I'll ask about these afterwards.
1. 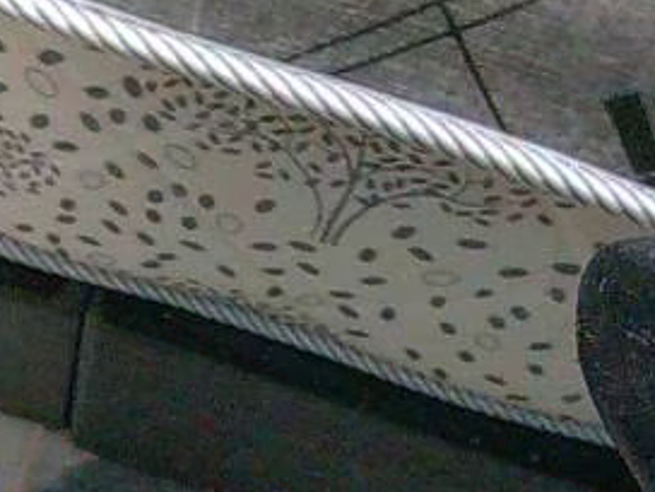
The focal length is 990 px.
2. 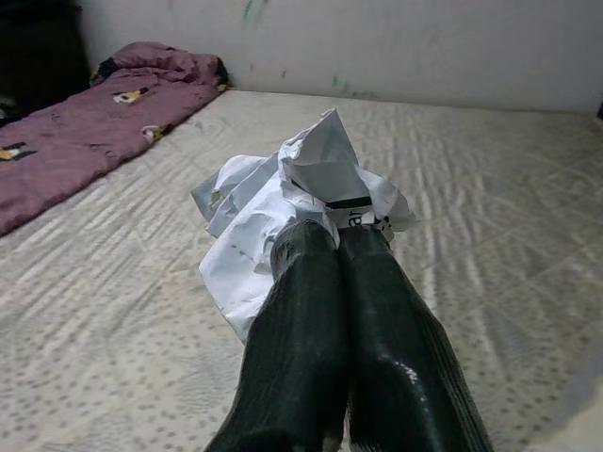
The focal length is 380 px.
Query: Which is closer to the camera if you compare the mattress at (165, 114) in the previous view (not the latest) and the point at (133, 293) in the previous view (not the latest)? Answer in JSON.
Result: {"estimate": "mattress at (165, 114) in the previous view (not the latest)"}
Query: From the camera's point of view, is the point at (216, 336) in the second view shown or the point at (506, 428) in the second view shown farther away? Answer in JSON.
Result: {"estimate": "point at (216, 336) in the second view shown"}
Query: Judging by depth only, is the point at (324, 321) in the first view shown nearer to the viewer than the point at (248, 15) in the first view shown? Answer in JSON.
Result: {"estimate": false}
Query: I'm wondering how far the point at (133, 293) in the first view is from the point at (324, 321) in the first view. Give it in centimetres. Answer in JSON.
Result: {"estimate_cm": 7.7}
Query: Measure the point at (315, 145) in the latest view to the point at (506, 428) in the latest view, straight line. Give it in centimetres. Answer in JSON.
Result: {"estimate_cm": 45.3}
